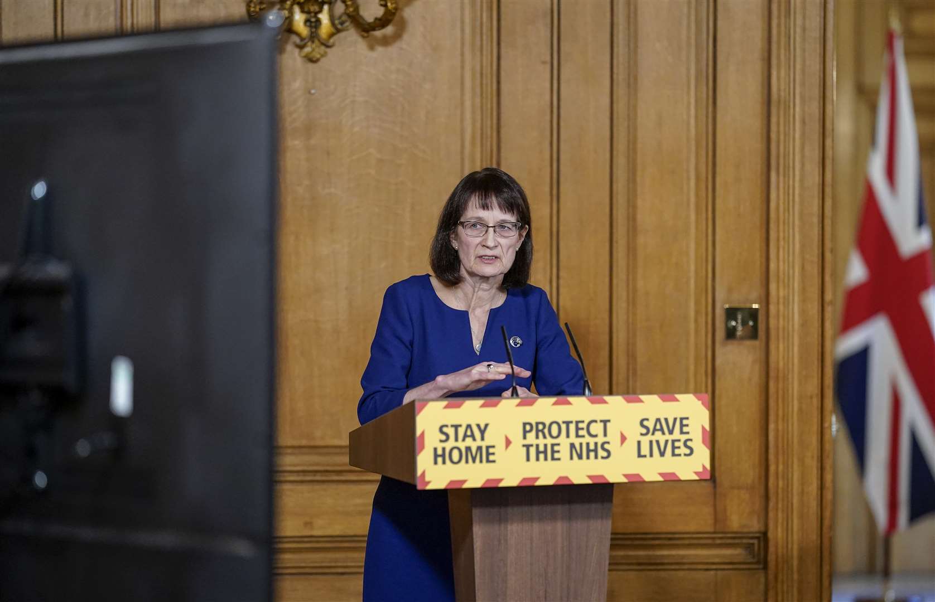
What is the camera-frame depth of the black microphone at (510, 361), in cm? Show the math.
Edges: (504, 326), (514, 397)
Actual size across the line of sight ≈ 13.9 cm
Size in the image = √((514 − 504)² + (397 − 326)²) = 72 px
Focal length ≈ 2650 px
Distance = focal length × actual size ÷ size in the image = 2650 × 13.9 ÷ 72 = 511.6 cm
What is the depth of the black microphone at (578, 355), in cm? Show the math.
Edges: (567, 322), (590, 396)
Actual size across the line of sight ≈ 15.1 cm
Size in the image = √((590 − 567)² + (396 − 322)²) = 77 px
Distance = focal length × actual size ÷ size in the image = 2650 × 15.1 ÷ 77 = 519.7 cm
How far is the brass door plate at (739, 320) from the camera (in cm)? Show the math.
Edges: (742, 305), (742, 340)
Actual size across the line of sight ≈ 8.8 cm
Size in the image = 340 − 305 = 35 px
Distance = focal length × actual size ÷ size in the image = 2650 × 8.8 ÷ 35 = 666.3 cm
